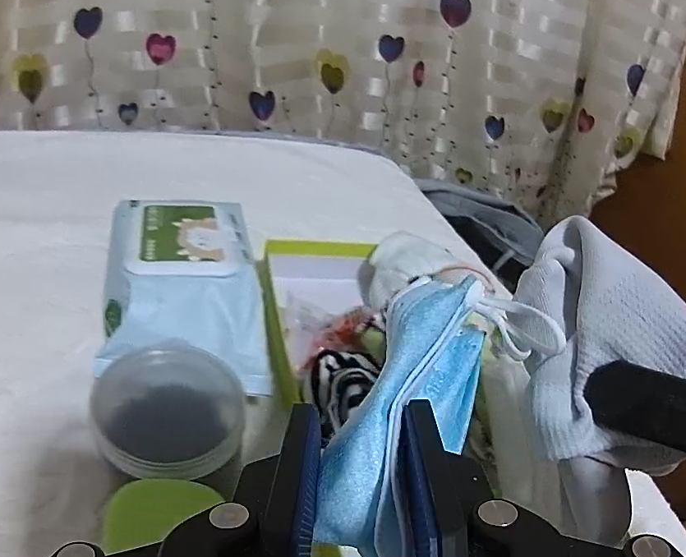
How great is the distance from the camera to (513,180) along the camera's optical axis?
99.5 cm

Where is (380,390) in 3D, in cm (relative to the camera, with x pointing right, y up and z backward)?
(0.9, -2.7, -11.9)

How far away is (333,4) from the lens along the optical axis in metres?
0.706

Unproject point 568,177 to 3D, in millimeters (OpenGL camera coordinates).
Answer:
(481, 219, -993)

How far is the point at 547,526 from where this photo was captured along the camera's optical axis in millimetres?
72

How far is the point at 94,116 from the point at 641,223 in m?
1.052

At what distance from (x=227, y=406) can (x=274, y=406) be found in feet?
0.248

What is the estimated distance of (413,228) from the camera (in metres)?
0.504

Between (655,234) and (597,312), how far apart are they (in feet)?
3.204

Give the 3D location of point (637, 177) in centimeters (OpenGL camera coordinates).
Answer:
(63.5, 22.2, -94.7)

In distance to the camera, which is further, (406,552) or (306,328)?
(306,328)

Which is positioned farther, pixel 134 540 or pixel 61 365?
pixel 61 365

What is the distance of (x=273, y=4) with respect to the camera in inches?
25.59

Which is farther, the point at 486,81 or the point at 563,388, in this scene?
the point at 486,81

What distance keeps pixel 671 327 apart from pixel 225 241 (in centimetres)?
23.7

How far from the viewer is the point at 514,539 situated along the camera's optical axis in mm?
69

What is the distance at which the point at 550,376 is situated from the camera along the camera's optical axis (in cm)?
13.9

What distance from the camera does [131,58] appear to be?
64.3 centimetres

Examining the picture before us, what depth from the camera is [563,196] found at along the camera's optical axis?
1022 mm

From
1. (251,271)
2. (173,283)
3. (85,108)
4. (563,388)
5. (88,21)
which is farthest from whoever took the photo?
(85,108)

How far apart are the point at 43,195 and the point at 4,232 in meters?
0.065

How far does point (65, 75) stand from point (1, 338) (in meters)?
0.493

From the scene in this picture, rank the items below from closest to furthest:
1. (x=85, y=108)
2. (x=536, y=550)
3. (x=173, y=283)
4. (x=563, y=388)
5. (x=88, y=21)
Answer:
1. (x=536, y=550)
2. (x=563, y=388)
3. (x=173, y=283)
4. (x=88, y=21)
5. (x=85, y=108)
